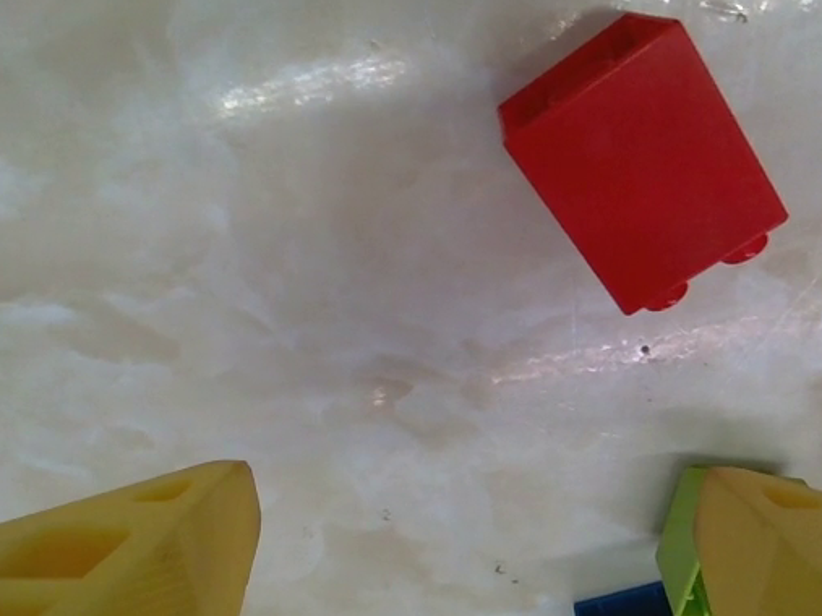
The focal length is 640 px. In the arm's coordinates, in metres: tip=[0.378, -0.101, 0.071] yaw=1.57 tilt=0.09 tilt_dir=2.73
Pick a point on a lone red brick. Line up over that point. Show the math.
Lone red brick: pixel (642, 162)
Going straight down, the gripper lands at: (468, 321)
Gap right in the image ≈ 0.027 m
Gap up in the image ≈ 0.044 m
Image right, in the arm's axes = (cos(yaw), sin(yaw)) = (cos(1.57), sin(1.57)) = (0.001, 1.000)
Image up, in the arm's axes = (-sin(yaw), cos(yaw)) = (-1.000, 0.001)
Move = gap right * image right + gap up * image up = 0.027 * (0.001, 1.000) + 0.044 * (-1.000, 0.001) = (-0.044, 0.027) m
Target = tip + move = (0.378, -0.101) + (-0.044, 0.027) = (0.334, -0.074) m
Distance to move = sqrt((-0.044)^2 + 0.027^2) = 0.052 m
Lined up already (within 0.02 m)? 0.052 >= 0.02, so no
